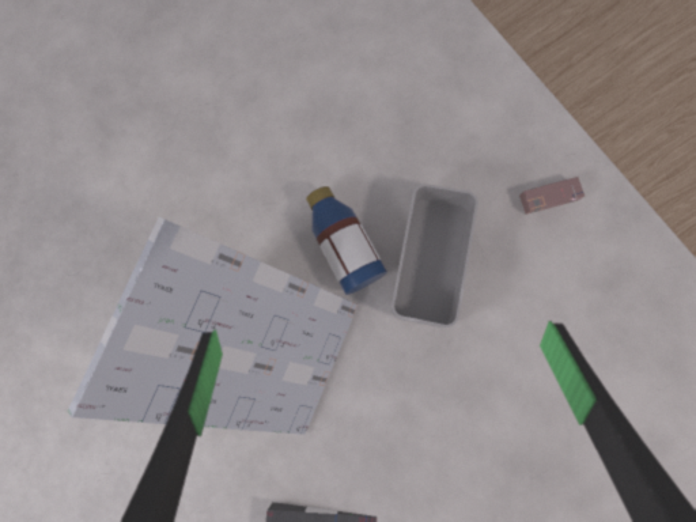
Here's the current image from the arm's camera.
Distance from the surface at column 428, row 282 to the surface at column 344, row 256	10.3 cm
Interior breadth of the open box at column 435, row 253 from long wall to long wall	6.1 cm
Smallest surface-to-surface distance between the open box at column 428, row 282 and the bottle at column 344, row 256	1.1 cm
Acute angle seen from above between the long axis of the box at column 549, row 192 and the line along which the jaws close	13 degrees
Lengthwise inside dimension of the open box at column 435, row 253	13.5 cm
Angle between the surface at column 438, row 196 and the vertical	2 degrees
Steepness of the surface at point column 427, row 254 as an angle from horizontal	0 degrees
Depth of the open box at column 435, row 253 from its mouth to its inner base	4.7 cm
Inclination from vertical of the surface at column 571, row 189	90 degrees
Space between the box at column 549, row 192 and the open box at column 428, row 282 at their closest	5.8 cm
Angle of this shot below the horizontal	79 degrees
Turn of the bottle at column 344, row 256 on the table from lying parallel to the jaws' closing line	64 degrees
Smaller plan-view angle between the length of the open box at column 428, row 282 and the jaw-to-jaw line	77 degrees
